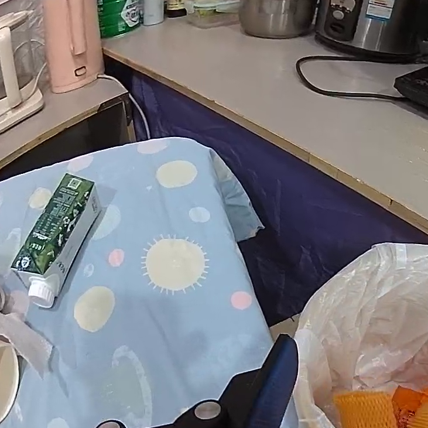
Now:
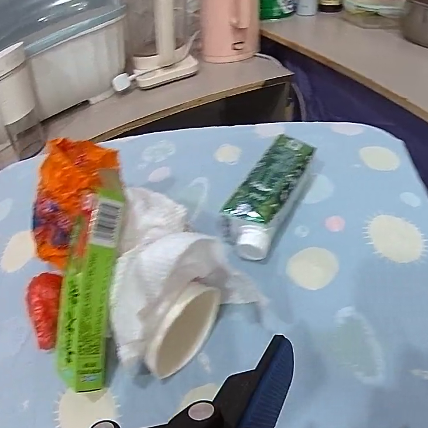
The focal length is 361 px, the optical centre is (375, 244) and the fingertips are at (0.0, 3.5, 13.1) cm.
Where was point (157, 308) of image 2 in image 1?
out of view
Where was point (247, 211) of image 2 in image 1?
[28, 263]
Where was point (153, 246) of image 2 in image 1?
out of view
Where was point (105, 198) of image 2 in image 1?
out of view
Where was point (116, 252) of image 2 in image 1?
out of view
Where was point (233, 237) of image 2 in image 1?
[27, 288]
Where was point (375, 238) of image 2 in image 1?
[150, 267]
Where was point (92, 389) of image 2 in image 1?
out of view
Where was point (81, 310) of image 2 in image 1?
out of view
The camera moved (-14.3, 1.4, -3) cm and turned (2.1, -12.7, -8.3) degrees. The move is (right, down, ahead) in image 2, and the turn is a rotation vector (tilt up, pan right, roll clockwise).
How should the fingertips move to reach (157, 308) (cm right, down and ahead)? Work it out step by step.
Match in image 1: out of view, so can't triangulate
Depth by eye ≈ 20.7 cm
Right of the camera ≈ -14.6 cm
Down from the camera ≈ 4.2 cm
Offset = (right, down, depth) − fingertips = (-14.6, 4.2, 20.7) − (0.0, 3.5, 13.1) = (-14.6, 0.7, 7.6) cm
Between the fingers? no
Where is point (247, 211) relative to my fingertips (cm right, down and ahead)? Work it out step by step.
Match in image 1: (28, 263)
Lens distortion: too large to triangulate
Depth by eye ≈ 29.8 cm
Right of the camera ≈ -11.1 cm
Down from the camera ≈ -2.9 cm
Offset = (right, down, depth) − fingertips = (-11.1, -2.9, 29.8) − (0.0, 3.5, 13.1) = (-11.1, -6.4, 16.7) cm
Between the fingers? no
